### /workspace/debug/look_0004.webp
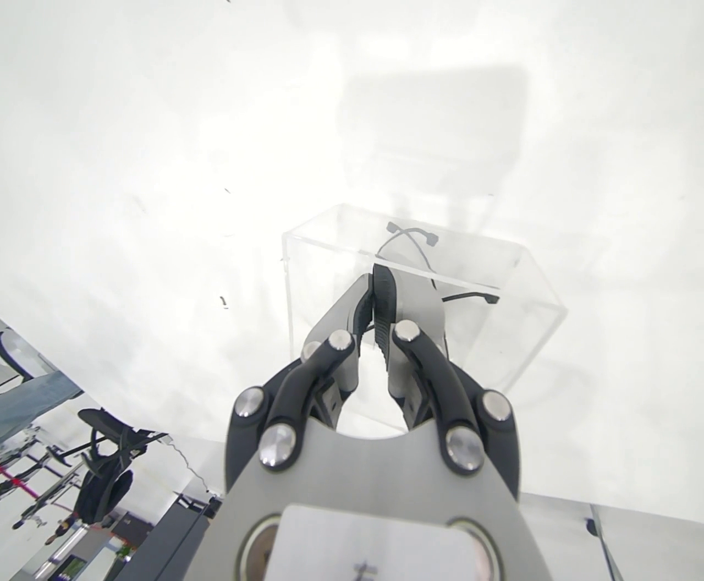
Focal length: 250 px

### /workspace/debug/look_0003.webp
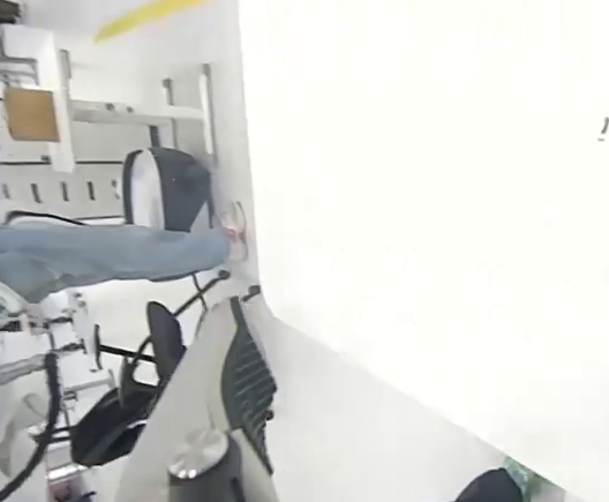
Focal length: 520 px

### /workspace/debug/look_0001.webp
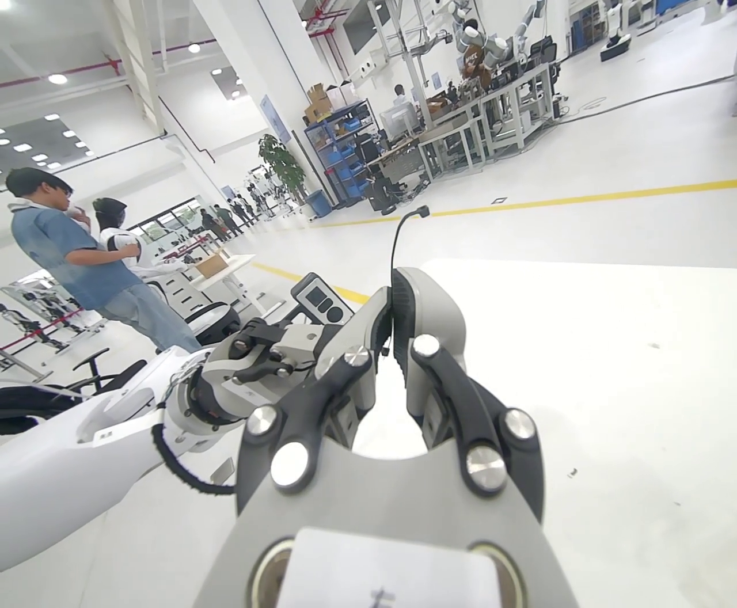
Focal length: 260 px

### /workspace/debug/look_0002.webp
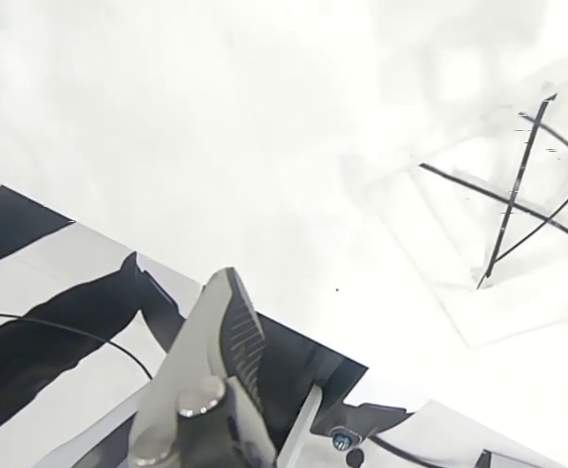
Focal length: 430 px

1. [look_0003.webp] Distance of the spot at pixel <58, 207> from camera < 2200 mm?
Nope.
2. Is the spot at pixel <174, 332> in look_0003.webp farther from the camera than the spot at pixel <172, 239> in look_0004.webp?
Yep.
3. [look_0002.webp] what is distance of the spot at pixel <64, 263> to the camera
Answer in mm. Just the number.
1575
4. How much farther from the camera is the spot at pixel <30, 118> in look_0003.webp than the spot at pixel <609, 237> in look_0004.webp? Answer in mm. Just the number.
2885
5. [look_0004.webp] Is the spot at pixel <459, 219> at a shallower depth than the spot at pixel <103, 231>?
Yep.
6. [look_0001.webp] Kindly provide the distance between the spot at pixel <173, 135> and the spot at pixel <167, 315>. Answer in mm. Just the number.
6187
